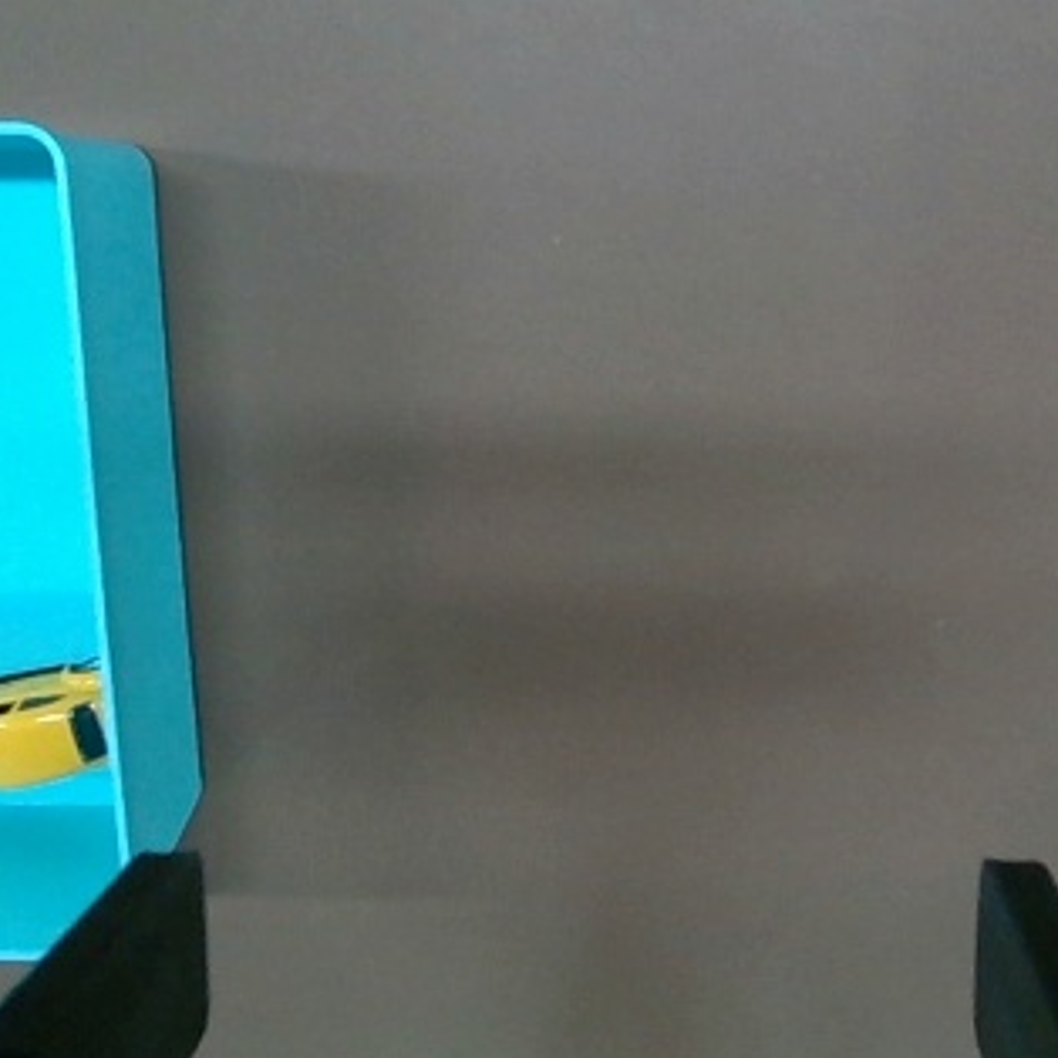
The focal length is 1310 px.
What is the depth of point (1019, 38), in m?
0.53
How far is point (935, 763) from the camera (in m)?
0.61
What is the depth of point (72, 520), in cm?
56.9
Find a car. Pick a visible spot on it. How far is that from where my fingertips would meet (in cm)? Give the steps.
Where the fingertips would meet: at (599, 882), depth ≈ 16.4 cm
Car: at (15, 729), depth ≈ 54.9 cm
Ahead = object depth − fingertip depth = 54.9 − 16.4 = 38.5 cm
Right of the fingertips ≈ -27.1 cm
Down from the fingertips ≈ 8.2 cm
Total distance = √(ahead² + right² + down²) = √(38.5² + (-27.1)² + 8.2²) = 47.8 cm
